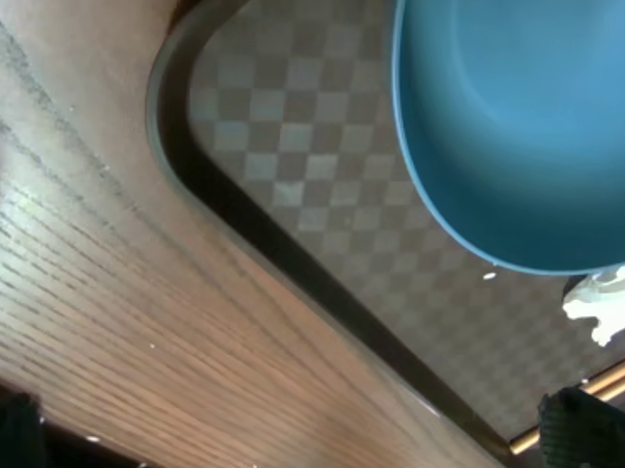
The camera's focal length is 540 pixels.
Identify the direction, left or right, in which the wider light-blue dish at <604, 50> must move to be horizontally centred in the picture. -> left
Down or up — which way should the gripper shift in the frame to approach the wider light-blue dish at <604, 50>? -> up
